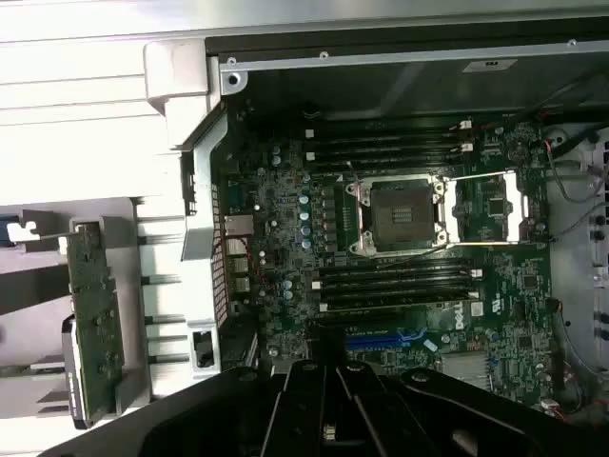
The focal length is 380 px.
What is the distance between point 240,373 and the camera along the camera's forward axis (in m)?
0.10

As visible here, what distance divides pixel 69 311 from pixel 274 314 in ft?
0.66

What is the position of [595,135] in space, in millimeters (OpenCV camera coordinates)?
(292, -98, 370)

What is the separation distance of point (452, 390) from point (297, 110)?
10.47 inches

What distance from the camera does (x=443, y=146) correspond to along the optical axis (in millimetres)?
349

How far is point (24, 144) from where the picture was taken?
36.3cm

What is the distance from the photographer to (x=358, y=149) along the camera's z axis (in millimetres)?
349

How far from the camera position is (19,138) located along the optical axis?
14.30 inches

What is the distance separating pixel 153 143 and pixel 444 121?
28.0cm

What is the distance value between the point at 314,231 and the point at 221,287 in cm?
10.4

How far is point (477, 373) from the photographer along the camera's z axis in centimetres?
35.6

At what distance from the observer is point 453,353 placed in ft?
1.17

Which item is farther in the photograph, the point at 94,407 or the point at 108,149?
the point at 108,149

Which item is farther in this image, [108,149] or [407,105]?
[108,149]

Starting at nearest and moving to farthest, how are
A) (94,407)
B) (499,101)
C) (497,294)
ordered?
(94,407), (499,101), (497,294)

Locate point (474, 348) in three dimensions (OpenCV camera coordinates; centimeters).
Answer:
(16.4, 11.1, 35.8)

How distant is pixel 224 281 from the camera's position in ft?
1.00

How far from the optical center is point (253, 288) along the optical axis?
350 millimetres

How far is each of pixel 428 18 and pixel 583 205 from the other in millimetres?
239

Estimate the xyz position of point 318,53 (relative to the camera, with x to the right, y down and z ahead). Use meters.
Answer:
(0.008, -0.097, 0.201)

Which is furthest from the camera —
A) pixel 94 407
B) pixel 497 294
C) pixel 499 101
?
pixel 497 294

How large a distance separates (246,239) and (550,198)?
0.29 metres

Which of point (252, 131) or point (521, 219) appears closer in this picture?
point (521, 219)
